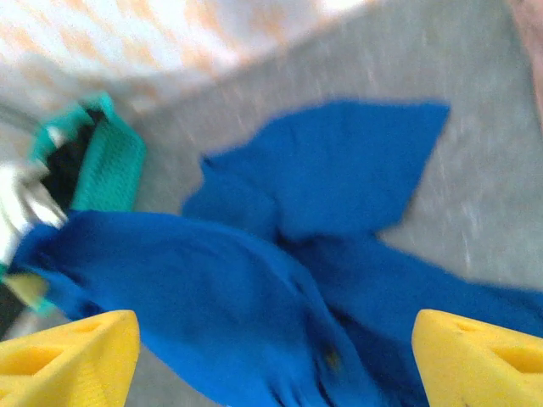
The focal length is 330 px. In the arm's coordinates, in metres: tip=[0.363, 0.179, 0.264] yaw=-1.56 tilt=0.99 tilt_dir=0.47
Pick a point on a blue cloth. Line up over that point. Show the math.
Blue cloth: pixel (321, 179)
Going straight down, the gripper lands at: (435, 334)
Error right in the image ≈ -0.094 m
Error up in the image ≈ 0.170 m
Image right, in the arm's axes = (cos(yaw), sin(yaw)) = (cos(-1.56), sin(-1.56)) = (0.011, -1.000)
Image up, in the arm's axes = (-sin(yaw), cos(yaw)) = (1.000, 0.011)
Move = error right × image right + error up × image up = -0.094 × (0.011, -1.000) + 0.170 × (1.000, 0.011) = (0.169, 0.096) m
Goal = tip + move = (0.363, 0.179) + (0.169, 0.096) = (0.532, 0.275) m
Length of the move = √(0.169² + 0.096²) = 0.194 m
Lined up already (within 0.02 m)? 0.194 ≥ 0.02, so no
